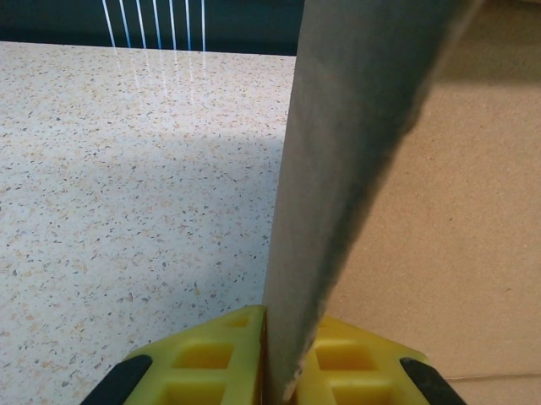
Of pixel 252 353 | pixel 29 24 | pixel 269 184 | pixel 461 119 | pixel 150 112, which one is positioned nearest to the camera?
pixel 252 353

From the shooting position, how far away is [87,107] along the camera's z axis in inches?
12.31

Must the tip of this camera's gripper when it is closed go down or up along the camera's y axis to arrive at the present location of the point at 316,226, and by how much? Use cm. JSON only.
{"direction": "up", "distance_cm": 3.0}

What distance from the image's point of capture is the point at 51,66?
348mm

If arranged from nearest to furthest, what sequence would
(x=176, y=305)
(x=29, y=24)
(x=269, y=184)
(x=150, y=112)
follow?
(x=176, y=305), (x=269, y=184), (x=150, y=112), (x=29, y=24)

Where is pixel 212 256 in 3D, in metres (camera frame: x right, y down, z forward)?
(-0.040, 0.038, 0.228)

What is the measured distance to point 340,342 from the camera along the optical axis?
2.74 inches

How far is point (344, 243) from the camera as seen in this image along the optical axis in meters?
0.047

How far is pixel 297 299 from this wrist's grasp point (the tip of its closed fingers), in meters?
0.039

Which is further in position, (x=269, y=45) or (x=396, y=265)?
(x=269, y=45)

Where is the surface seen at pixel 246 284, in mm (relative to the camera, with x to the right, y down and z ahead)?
(-16, 55, 218)

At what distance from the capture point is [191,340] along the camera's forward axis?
0.230ft

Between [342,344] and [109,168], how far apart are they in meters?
0.253

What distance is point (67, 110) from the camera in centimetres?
30.7

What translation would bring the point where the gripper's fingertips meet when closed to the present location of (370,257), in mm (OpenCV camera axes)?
(41, -11, 45)

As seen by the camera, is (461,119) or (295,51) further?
(295,51)

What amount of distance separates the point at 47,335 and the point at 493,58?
0.255 m

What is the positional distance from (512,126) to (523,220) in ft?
0.142

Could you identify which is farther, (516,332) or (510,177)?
(516,332)

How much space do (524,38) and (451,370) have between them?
0.157 meters

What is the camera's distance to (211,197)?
10.32 inches

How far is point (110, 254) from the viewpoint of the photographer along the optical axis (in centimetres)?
21.9

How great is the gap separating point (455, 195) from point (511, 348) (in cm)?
9.6

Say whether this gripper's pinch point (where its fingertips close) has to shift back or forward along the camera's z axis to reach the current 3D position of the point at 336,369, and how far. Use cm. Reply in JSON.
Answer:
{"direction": "back", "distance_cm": 2.1}

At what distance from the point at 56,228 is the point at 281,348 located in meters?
0.223

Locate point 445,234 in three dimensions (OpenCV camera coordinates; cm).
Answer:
(7.6, 1.4, 14.2)

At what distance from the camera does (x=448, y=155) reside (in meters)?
0.132
